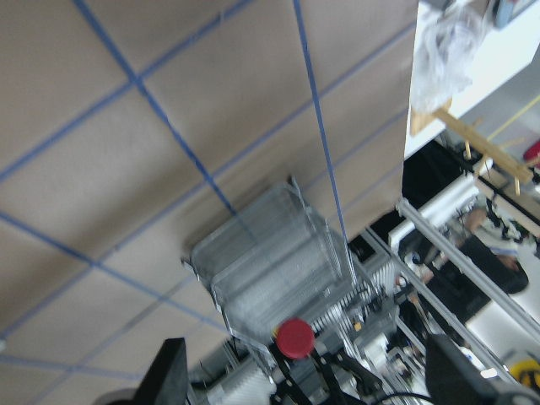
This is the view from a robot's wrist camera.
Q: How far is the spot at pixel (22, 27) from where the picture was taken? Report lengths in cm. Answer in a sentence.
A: The camera's distance to the spot at pixel (22, 27) comes out to 37.5 cm.
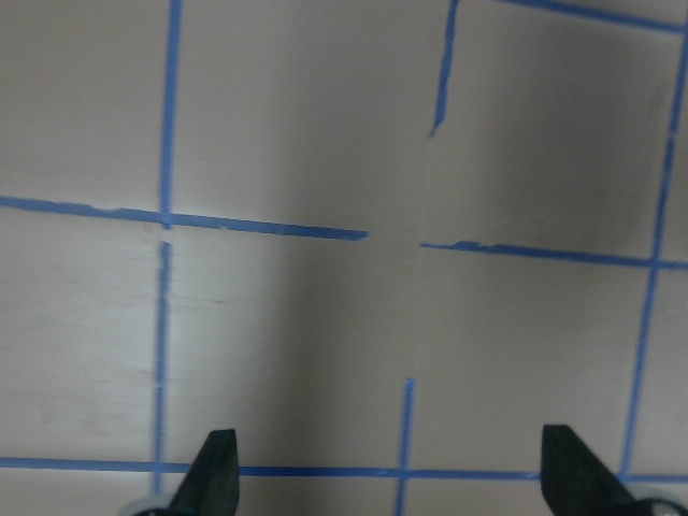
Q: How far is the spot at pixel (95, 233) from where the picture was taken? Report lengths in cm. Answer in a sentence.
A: The camera's distance to the spot at pixel (95, 233) comes out to 44.5 cm.
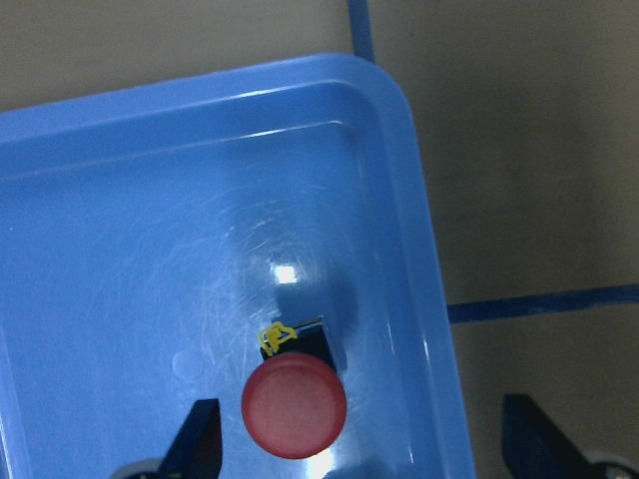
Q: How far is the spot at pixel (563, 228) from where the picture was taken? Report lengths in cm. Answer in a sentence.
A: The camera's distance to the spot at pixel (563, 228) comes out to 23.4 cm.
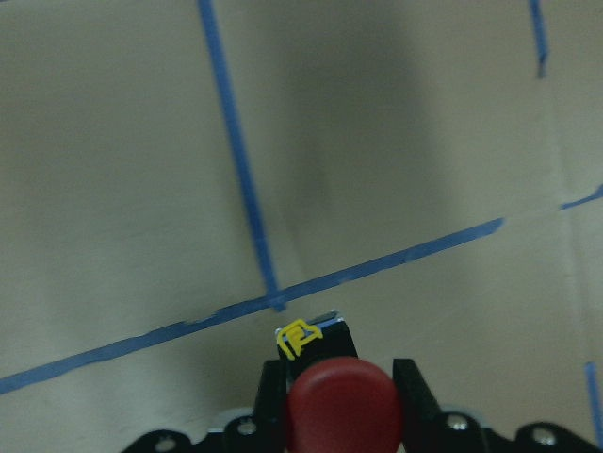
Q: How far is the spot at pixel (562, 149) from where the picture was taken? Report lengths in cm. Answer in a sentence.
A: The camera's distance to the spot at pixel (562, 149) comes out to 35.1 cm.
